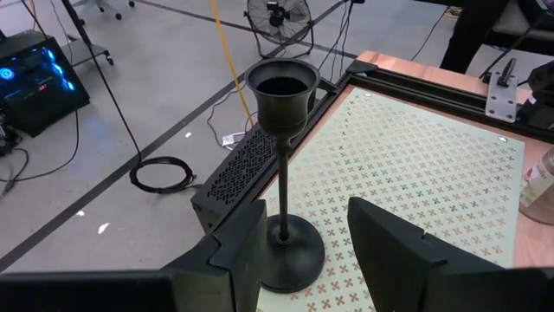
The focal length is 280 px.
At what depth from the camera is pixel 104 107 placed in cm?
202.8

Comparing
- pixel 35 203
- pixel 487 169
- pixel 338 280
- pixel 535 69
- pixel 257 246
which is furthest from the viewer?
pixel 35 203

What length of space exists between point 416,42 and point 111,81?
8.709 feet

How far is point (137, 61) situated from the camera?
2473mm

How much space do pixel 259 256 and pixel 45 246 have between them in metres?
1.69

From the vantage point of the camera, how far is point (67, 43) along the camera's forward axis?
237.1 centimetres

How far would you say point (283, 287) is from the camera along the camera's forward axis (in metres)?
0.21

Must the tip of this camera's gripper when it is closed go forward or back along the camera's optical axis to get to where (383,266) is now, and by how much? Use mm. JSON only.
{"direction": "back", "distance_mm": 32}

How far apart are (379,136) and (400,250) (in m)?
0.29

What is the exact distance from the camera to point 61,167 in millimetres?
1646

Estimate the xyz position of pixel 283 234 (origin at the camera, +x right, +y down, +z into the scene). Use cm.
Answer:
(0.3, 5.9, 21.9)

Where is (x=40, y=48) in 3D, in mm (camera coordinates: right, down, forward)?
(-1504, -695, 1743)

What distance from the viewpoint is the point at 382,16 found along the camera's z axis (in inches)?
114.57

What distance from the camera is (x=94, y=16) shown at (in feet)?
10.46

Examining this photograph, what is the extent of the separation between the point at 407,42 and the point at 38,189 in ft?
9.65

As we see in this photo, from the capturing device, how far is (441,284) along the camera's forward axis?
5.4 cm

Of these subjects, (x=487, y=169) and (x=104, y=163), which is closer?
(x=487, y=169)

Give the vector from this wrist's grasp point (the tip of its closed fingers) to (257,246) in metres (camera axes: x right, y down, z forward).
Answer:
(-0.017, 0.008, -0.025)

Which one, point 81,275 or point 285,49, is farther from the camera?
point 285,49

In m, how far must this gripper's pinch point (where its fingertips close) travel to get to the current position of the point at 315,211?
0.16

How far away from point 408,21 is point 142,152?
2.76m

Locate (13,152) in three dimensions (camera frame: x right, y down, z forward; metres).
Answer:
(-1.668, -0.042, 1.739)

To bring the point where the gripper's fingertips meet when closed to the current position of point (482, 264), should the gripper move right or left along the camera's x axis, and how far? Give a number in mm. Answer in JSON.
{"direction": "right", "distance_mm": 33}

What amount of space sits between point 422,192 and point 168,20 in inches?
137.05

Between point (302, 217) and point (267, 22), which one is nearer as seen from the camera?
point (302, 217)

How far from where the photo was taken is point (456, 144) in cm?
32.6

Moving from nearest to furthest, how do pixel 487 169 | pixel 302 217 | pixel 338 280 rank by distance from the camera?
pixel 338 280, pixel 302 217, pixel 487 169
